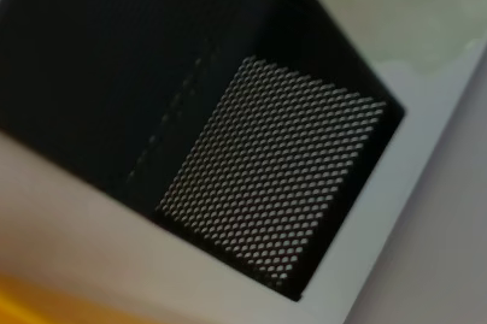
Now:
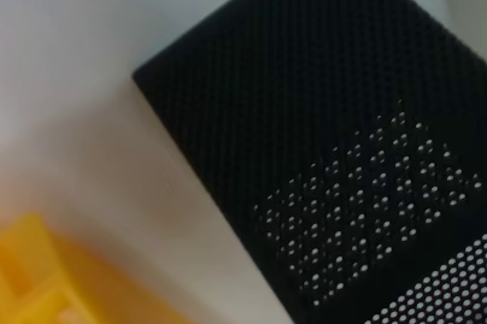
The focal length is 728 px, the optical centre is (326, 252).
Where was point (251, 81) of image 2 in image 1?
[37, 47]
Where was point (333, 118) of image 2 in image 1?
[106, 41]
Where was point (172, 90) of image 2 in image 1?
out of view
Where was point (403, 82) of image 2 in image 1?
out of view
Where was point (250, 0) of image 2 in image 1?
out of view
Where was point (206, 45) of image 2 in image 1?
out of view
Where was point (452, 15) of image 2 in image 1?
out of view
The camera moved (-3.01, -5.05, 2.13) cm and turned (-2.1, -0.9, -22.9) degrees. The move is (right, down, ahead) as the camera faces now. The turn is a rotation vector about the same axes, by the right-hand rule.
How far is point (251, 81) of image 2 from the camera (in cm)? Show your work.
Match in image 1: (37, 47)
Lens distortion: small
Without the rotation = (37, 47) rotated by (2.1, 0.9, 22.9) degrees = (154, -76)
Disparity in y = -76 − 81 = -157 px
Pixels from centre = -76 − 252 = -328 px
Depth = (focal length × move down − pixels from centre × move ahead) / disparity = (728 × (-5.05) − (-328) × 2.13) / (-157) = (-3676.4 − (-698.64)) / (-157) = -2977.76 / (-157) = 19.0 cm
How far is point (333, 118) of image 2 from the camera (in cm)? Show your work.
Match in image 1: (106, 41)
Lens distortion: small
Without the rotation = (106, 41) rotated by (2.1, 0.9, 22.9) degrees = (221, -55)
Disparity in y = -55 − 118 = -173 px
Pixels from centre = -55 − 252 = -307 px
Depth = (focal length × move down − pixels from centre × move ahead) / disparity = (728 × (-5.05) − (-307) × 2.13) / (-173) = (-3676.4 − (-653.91)) / (-173) = -3022.49 / (-173) = 17.5 cm
